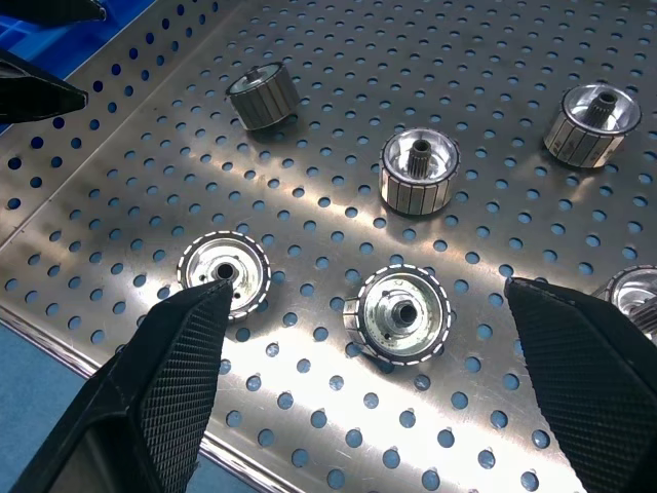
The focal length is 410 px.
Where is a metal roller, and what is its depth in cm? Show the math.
Position in the image: (596, 115)
Endpoints: (561, 101), (617, 146)
Size in the image = sqrt((617 - 561)^2 + (146 - 101)^2) = 72 px
Actual size: about 3.6 cm
Distance from the camera = focal length * actual size / size in the image = 410 * 3.6 / 72 = 20.5 cm
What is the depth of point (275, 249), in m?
0.214
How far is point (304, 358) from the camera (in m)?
0.186
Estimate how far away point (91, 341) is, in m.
0.196
